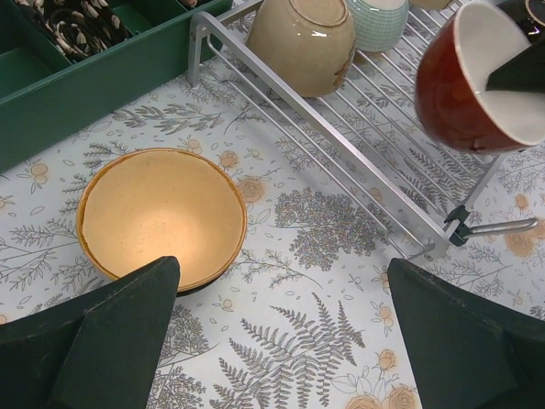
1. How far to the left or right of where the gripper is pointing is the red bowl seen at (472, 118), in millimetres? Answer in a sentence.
The lateral shift required before the jaws line up with the red bowl seen at (472, 118) is 126 millimetres right.
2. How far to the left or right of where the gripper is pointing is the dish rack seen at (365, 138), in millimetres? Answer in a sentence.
The lateral shift required before the jaws line up with the dish rack seen at (365, 138) is 93 millimetres right.
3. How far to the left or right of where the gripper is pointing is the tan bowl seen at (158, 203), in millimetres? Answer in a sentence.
The lateral shift required before the jaws line up with the tan bowl seen at (158, 203) is 106 millimetres left.
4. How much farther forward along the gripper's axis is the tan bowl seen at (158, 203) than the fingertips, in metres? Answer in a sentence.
Measured along the approach axis, the fingertips are short of the tan bowl seen at (158, 203) by 0.120 metres.
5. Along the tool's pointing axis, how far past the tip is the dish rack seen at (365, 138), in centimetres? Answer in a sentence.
The fingertips would come level with the dish rack seen at (365, 138) after a forward move of 26.6 centimetres.
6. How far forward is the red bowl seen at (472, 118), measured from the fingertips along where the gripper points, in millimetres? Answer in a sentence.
In the pointing direction, the distance still to close between the jaws and the red bowl seen at (472, 118) is 127 millimetres.
